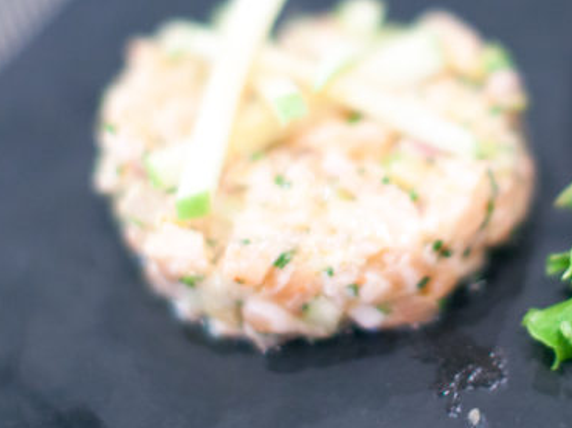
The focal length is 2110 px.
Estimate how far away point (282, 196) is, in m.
0.378
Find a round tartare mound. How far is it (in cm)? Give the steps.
Position in the image: (320, 177)
Endpoints: (110, 202), (529, 151)
Apparent size = √((529 - 110)² + (202 - 151)²) = 422 px
True size ≈ 7.7 cm
Depth = focal length · true size / apparent size = 2110 · 7.7 / 422 = 38.5 cm
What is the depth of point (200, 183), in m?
0.374
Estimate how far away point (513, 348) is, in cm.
36.8
